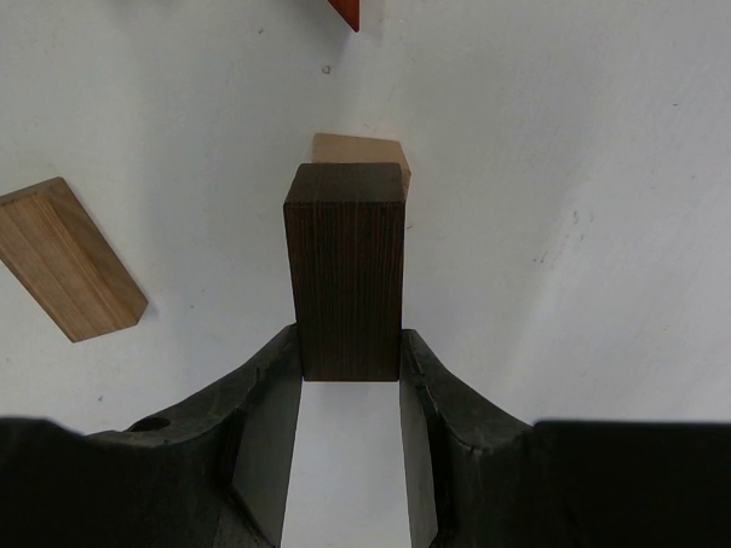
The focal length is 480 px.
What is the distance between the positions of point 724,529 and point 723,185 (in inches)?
7.88

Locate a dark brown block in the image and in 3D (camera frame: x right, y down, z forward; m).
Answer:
(344, 266), at (-0.006, -0.002, 0.127)

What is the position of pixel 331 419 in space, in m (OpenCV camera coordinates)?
(-0.018, 0.074, 0.242)

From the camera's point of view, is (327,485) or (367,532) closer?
(327,485)

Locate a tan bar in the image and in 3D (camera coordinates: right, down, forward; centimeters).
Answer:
[58, 259], at (-10.9, -0.5, 16.8)

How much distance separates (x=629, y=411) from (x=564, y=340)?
0.072 meters

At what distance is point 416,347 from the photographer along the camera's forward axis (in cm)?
12.2

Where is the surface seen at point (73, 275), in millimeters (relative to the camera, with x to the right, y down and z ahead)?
(-106, 0, 172)

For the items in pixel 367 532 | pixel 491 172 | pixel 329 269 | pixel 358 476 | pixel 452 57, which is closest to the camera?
pixel 329 269

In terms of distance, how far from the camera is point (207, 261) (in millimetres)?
188

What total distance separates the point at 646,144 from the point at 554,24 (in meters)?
0.058

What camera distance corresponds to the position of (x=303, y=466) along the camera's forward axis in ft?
0.857

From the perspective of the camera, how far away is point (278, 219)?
0.591 ft

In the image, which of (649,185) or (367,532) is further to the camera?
(367,532)

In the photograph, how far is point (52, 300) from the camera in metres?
0.177

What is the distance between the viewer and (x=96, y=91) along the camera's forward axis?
152 mm

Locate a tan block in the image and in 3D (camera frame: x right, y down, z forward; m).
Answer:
(362, 153), at (-0.001, -0.040, 0.159)

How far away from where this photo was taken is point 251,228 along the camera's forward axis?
18.1 cm

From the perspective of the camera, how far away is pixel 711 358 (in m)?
0.234

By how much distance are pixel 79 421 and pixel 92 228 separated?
11.4 cm
